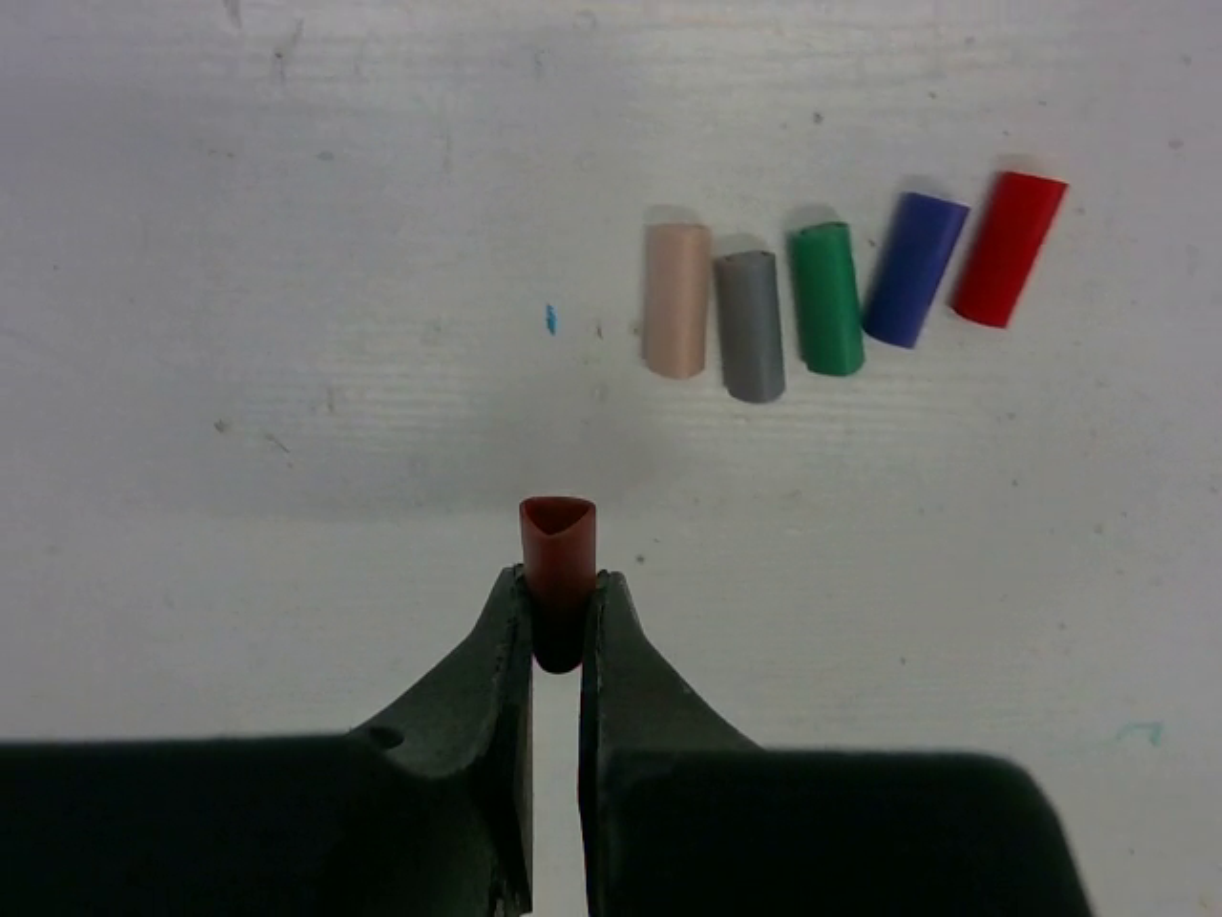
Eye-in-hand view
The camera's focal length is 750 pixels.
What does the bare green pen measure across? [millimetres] 13 mm.
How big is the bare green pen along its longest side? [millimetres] 31 mm.
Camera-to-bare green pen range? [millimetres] 151 mm.
